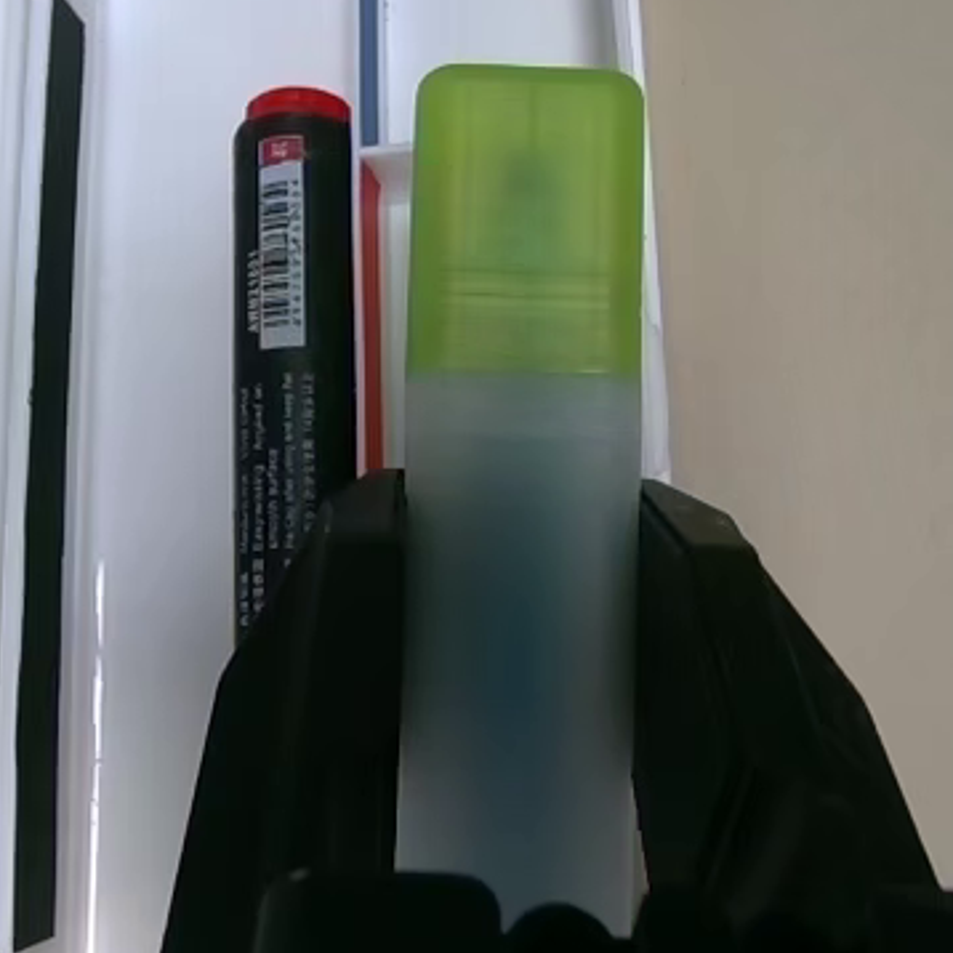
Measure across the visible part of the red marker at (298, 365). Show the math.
Actual size ≈ 1.7 cm
Endpoints: (232, 366), (352, 365)
Size in pixels = sqrt((352 - 232)^2 + (366 - 365)^2) = 120 px
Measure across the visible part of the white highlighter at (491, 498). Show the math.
Actual size ≈ 2.4 cm
Endpoints: (409, 497), (638, 501)
Size in pixels = sqrt((638 - 409)^2 + (501 - 497)^2) = 229 px
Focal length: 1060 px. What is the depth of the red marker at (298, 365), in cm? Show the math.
Distance = focal length * actual size / size in pixels = 1060 * 1.7 / 120 = 15.0 cm
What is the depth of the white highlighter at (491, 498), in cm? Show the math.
Distance = focal length * actual size / size in pixels = 1060 * 2.4 / 229 = 11.1 cm
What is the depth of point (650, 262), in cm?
14.6
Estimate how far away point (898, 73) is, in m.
0.15
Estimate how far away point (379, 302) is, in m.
0.15
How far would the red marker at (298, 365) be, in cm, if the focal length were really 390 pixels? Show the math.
Distance = focal length * actual size / size in pixels = 390 * 1.7 / 120 = 5.5 cm
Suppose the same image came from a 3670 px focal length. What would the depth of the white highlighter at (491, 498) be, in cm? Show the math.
Distance = focal length * actual size / size in pixels = 3670 * 2.4 / 229 = 38.5 cm
